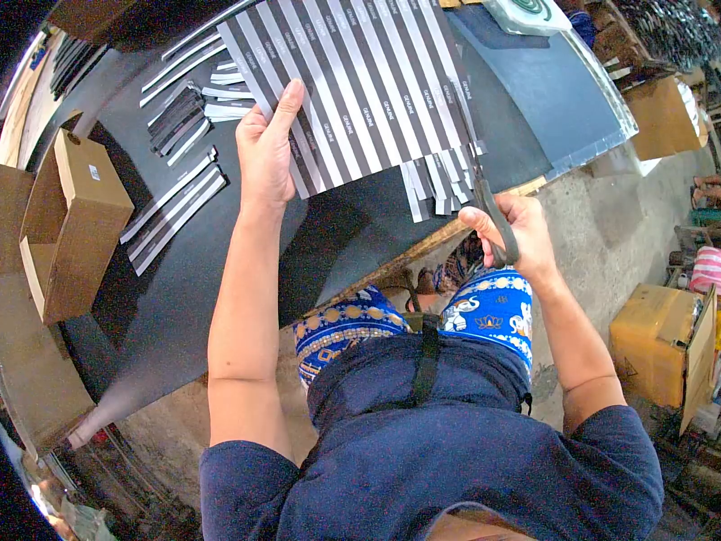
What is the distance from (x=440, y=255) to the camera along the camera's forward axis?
105.7cm

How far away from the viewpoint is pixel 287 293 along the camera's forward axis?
0.322 metres

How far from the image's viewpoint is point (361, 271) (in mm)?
321

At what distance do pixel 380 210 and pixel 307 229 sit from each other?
8.8 cm

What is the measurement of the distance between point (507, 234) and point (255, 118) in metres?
0.252

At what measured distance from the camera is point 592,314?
1.136m

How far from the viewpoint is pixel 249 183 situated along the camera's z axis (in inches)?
8.88

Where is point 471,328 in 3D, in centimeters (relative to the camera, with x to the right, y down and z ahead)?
(17.7, 9.4, 41.2)

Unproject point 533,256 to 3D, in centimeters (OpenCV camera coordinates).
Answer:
(16.3, -1.4, 22.5)

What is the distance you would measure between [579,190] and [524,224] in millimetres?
1344

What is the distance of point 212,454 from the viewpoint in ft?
0.611

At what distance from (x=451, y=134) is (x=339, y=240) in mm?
170

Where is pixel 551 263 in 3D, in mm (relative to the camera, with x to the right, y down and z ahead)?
(187, -7, 225)

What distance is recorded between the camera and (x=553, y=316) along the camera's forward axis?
0.249m

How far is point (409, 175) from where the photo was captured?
0.313 metres

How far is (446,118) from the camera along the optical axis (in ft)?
0.702
